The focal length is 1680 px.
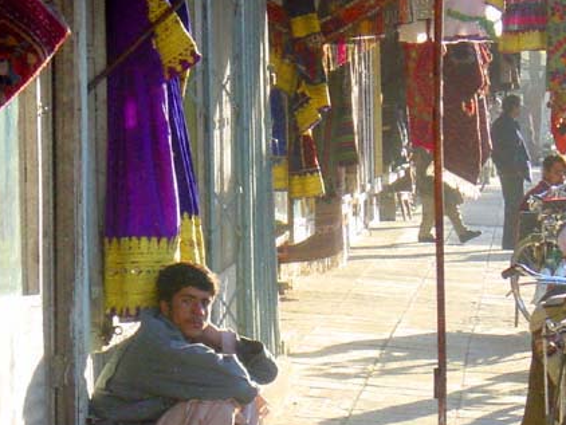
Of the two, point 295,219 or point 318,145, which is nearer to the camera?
point 318,145

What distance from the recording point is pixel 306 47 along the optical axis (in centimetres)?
1157

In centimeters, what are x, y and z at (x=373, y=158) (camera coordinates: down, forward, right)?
(-62, 1959, 104)

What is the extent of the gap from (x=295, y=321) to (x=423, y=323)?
1.04m

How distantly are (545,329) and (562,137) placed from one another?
8495mm

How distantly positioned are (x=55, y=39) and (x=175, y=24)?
85.9 inches

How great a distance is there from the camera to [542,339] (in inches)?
274

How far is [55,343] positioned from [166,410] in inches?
18.7

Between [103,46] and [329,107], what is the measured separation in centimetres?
637

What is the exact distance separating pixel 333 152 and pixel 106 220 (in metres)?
7.07

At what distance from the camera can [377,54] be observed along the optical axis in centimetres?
1857

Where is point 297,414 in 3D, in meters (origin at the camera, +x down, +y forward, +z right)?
(1.14, 9.48, 0.08)

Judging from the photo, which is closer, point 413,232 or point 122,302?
point 122,302

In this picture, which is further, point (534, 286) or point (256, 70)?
point (534, 286)

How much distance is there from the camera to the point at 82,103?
6.05 meters

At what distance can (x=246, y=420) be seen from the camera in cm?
622

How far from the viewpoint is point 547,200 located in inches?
500

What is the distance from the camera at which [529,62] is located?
140ft

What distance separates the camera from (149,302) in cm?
644

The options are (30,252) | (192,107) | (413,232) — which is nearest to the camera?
(30,252)

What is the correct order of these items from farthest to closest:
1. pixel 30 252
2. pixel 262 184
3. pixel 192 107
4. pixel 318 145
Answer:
pixel 318 145
pixel 262 184
pixel 192 107
pixel 30 252

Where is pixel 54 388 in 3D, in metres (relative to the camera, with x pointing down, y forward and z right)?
(0.64, 6.06, -0.83)

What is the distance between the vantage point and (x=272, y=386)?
943cm
